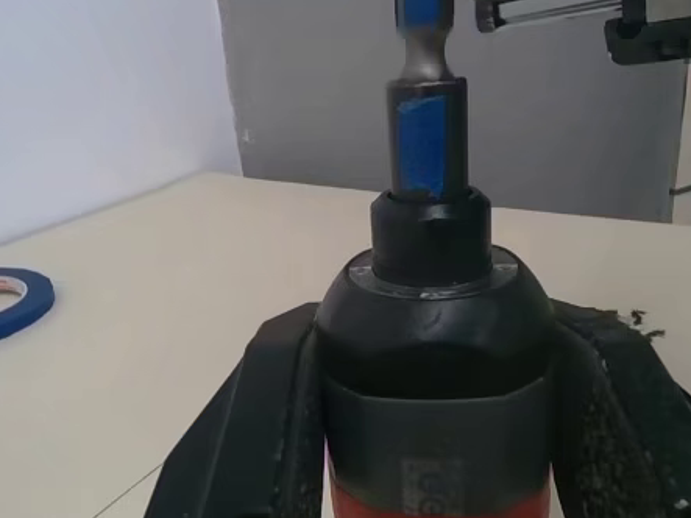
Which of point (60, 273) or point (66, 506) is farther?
point (60, 273)

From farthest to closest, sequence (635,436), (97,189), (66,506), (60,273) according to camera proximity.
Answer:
1. (97,189)
2. (60,273)
3. (66,506)
4. (635,436)

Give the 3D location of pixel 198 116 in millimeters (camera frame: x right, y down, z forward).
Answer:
(-185, -181, 794)

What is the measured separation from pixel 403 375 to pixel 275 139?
770mm

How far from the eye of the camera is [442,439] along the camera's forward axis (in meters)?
0.076

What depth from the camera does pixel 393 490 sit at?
8.1 cm

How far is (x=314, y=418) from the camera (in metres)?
0.079

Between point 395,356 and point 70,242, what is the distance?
23.17 inches

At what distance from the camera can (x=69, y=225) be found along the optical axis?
0.650 m

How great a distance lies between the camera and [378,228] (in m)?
0.081

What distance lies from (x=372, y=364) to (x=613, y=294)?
355 millimetres

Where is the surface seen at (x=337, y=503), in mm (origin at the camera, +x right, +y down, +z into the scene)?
(-1, 37, 92)

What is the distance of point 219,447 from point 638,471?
4.4 centimetres

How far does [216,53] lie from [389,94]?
782 mm

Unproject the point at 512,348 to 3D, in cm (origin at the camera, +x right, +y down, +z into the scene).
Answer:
(2.0, 1.1, 7.4)

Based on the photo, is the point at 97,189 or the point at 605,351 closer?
the point at 605,351

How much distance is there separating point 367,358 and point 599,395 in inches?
1.10

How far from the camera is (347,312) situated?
0.081 m

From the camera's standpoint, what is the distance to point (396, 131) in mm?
77

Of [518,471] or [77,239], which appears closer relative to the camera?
[518,471]

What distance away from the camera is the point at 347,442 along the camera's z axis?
83 mm

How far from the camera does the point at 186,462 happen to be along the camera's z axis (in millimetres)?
66

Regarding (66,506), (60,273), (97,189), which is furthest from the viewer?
(97,189)
